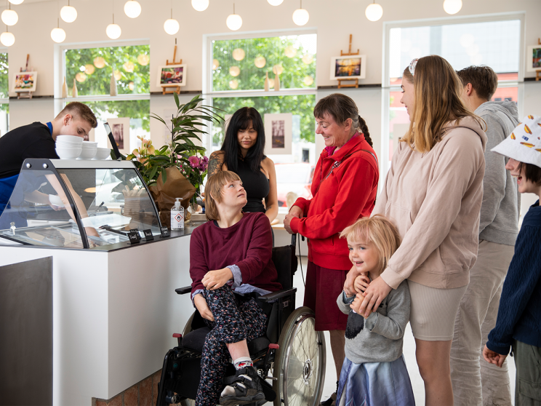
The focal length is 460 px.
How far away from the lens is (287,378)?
79.4 inches

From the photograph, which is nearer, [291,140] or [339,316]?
[339,316]

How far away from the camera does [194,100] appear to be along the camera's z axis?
9.86ft

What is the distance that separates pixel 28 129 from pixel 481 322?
8.14ft

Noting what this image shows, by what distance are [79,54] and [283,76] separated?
3.45m

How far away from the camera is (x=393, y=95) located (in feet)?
20.8

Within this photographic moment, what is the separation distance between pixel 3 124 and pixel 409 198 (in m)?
8.20

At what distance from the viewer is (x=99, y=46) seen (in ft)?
24.3

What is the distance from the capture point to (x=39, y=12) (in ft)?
24.5

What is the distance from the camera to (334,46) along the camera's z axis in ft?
20.6

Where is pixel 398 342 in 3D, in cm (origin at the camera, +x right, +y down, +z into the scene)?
(45, 49, 163)

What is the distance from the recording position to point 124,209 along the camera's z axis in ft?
7.54

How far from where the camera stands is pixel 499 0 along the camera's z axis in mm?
5728

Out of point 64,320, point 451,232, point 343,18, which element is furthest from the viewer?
point 343,18

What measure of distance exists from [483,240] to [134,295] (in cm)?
157

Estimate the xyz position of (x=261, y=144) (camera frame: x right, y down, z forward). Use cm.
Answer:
(-5, -34, 272)

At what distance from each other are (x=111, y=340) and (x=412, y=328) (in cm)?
120

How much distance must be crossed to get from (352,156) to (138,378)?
1403 millimetres

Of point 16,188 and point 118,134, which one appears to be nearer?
point 16,188

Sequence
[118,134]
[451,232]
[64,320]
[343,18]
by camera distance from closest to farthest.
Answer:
[451,232] → [64,320] → [343,18] → [118,134]

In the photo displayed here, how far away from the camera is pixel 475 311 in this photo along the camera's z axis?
77.9 inches

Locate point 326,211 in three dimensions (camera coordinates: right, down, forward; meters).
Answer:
(0.25, 0.04, 2.06)

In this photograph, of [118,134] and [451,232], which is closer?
[451,232]
